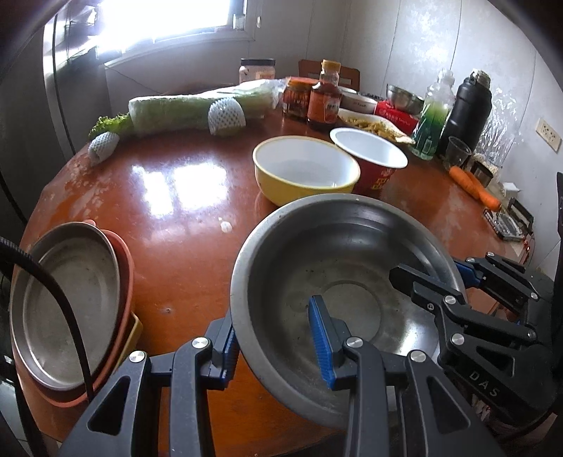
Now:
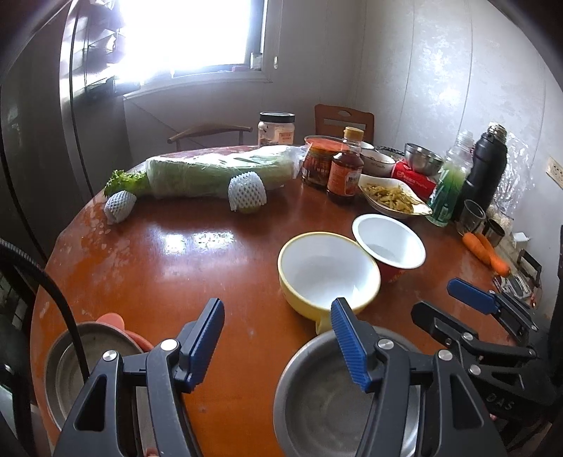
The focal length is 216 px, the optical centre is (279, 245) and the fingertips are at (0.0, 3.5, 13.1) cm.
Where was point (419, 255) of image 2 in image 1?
[402, 161]
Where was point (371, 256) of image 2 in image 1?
[350, 154]
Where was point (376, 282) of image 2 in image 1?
[356, 172]
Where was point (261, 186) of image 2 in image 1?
[240, 110]
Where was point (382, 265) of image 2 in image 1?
[362, 162]
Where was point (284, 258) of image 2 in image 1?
[259, 153]
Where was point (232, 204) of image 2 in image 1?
[211, 127]
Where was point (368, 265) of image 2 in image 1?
[347, 163]
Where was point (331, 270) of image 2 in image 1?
[311, 174]
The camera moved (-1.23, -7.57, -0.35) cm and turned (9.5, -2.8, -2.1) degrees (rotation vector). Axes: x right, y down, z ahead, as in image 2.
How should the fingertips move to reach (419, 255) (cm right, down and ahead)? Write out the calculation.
Match in image 1: (402, 161)
Lens distortion: too large to triangulate
Estimated depth ≈ 24.4 cm
Right of the camera ≈ 18.6 cm
Down from the camera ≈ 1.3 cm
From the fingertips = (right, down, depth) − fingertips = (18.6, 1.3, 24.4) − (0.0, 3.5, 13.1) = (18.6, -2.2, 11.3) cm
If I closed now, would that point be between the fingertips? no
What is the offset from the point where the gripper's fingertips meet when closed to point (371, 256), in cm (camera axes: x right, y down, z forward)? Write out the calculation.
Match in image 1: (350, 154)
Lens distortion: too large to triangulate
Estimated depth ≈ 23.8 cm
Right of the camera ≈ 10.8 cm
Down from the camera ≈ 1.3 cm
From the fingertips = (right, down, depth) − fingertips = (10.8, 1.3, 23.8) − (0.0, 3.5, 13.1) = (10.8, -2.2, 10.7) cm
If I closed now, would that point be between the fingertips? no
